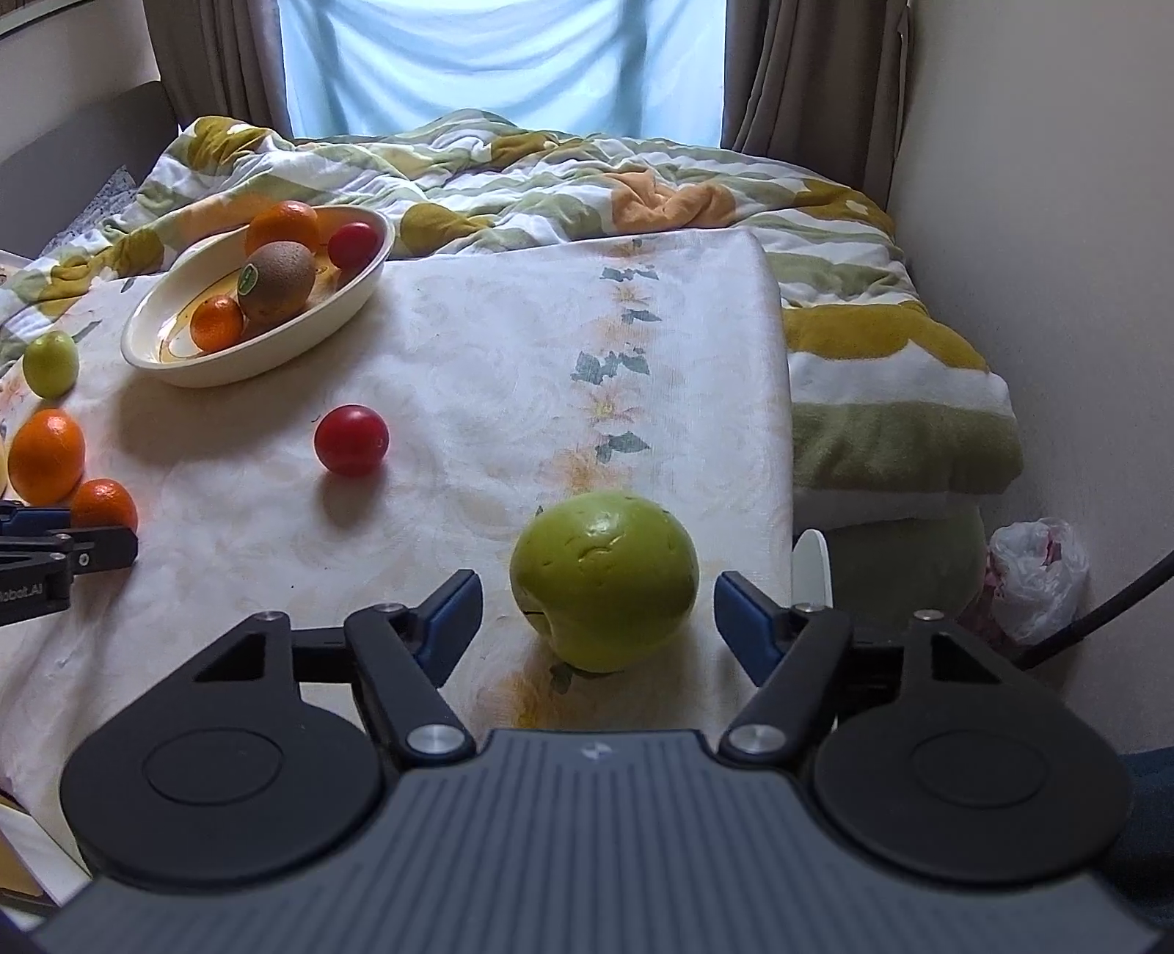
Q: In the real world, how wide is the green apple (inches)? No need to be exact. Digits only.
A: 2
